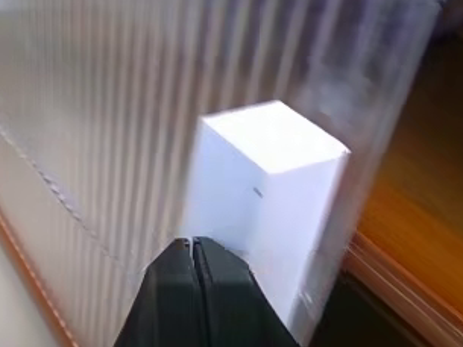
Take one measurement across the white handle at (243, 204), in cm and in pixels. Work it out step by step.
Physical size ≈ 2.5 cm
Edges: (187, 188), (324, 228)
Size in the image = √((324 - 187)² + (228 - 188)²) = 143 px
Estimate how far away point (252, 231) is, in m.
0.096
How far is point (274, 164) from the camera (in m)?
0.090
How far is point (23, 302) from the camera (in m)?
0.297
